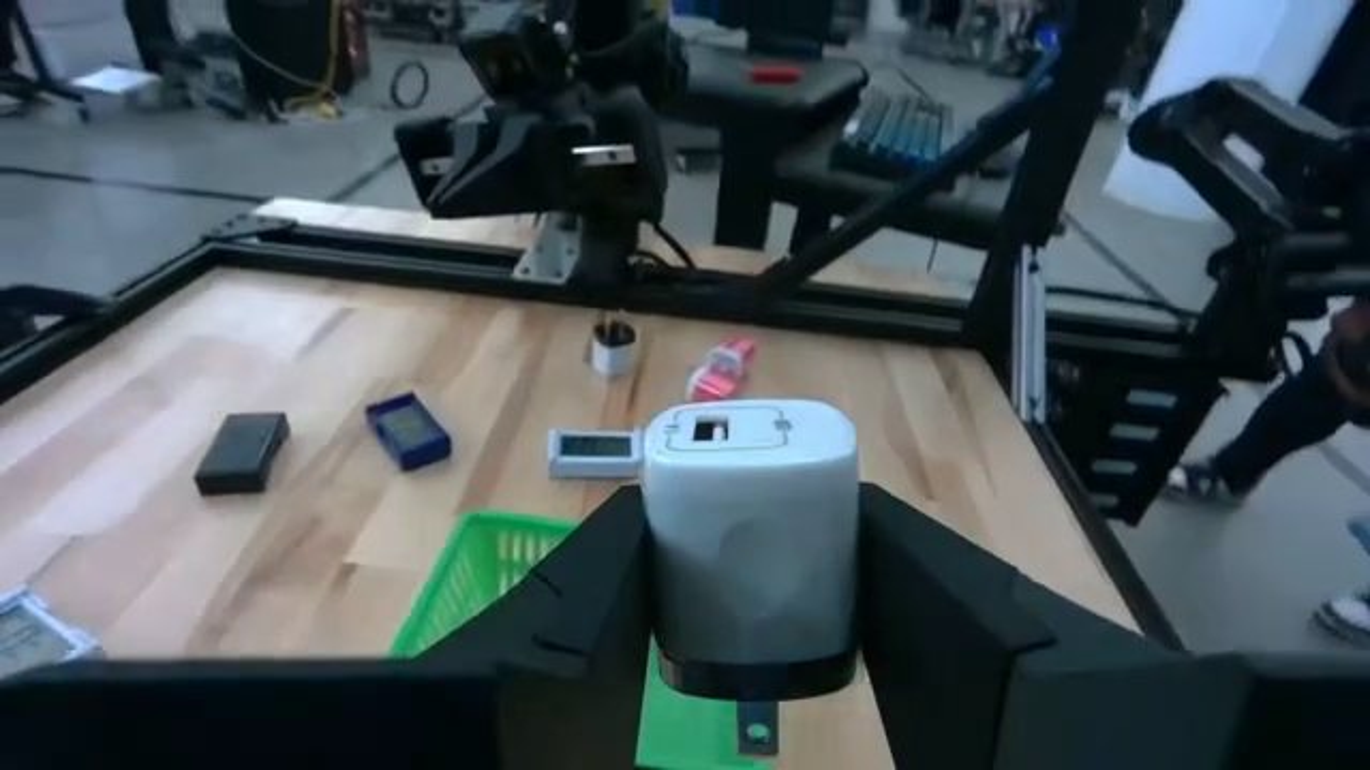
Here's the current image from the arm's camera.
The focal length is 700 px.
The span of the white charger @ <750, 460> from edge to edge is 2.5 centimeters.
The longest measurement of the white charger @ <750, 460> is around 3.5 centimeters.
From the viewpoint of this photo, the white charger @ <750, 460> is 8.3 centimeters away.
